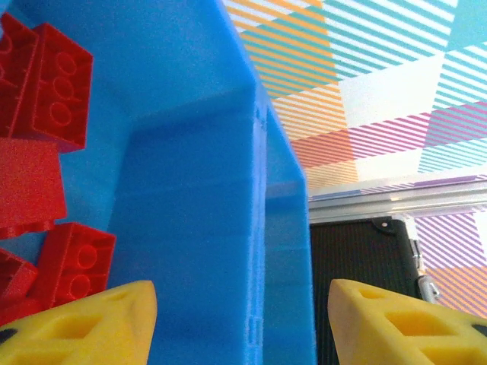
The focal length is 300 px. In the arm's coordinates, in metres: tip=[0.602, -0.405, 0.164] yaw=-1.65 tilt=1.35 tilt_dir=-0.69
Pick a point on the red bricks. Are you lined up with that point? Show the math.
Red bricks: at (53, 84)
Where the gripper would land if lowered vertically: (6, 307)
Error right in the image ≈ -0.028 m, ignoring height (the point only appears right of the landing spot because of the viewpoint)
Error up in the image ≈ 0.094 m
Image right, in the arm's axes = (cos(yaw), sin(yaw)) = (cos(-1.65), sin(-1.65)) = (-0.079, -0.997)
Image up, in the arm's axes = (-sin(yaw), cos(yaw)) = (0.997, -0.079)
Move = error right * image right + error up * image up = -0.028 * (-0.079, -0.997) + 0.094 * (0.997, -0.079) = (0.096, 0.020) m
Target = tip + move = (0.602, -0.405) + (0.096, 0.020) = (0.698, -0.385) m
Length of the move = sqrt(0.096^2 + 0.020^2) = 0.098 m
Lined up (within 0.02 m)? 0.098 >= 0.02, so no
